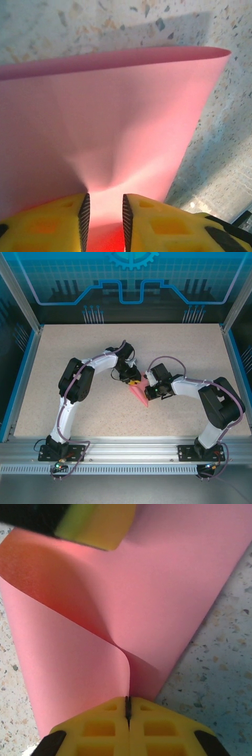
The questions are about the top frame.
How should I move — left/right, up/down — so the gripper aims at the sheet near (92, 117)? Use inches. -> left: 0.2, up: 1.7
